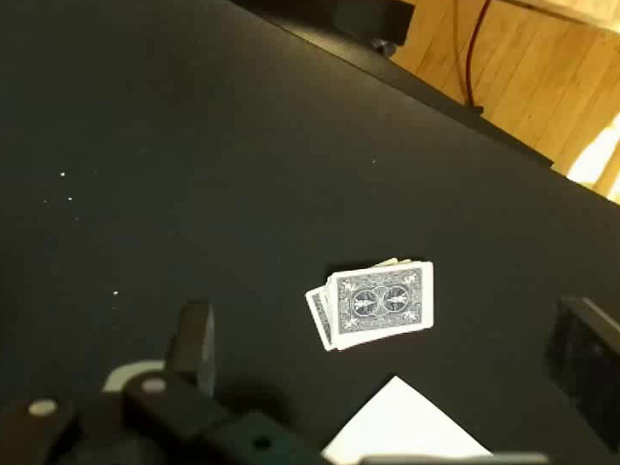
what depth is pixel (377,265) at Pixel (377,265) appears at a camera distance of 22.0 inches.
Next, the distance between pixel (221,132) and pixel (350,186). Between pixel (221,132) and pixel (350,186), the distance is 4.6 inches.
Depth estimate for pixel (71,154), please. The distance between the lens and pixel (71,154) is 18.8 inches.
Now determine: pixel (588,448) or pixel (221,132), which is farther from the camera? Seen from the camera, of pixel (588,448) and pixel (221,132) the further one is pixel (588,448).
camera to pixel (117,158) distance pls The camera sees pixel (117,158) at a depth of 19.1 inches.
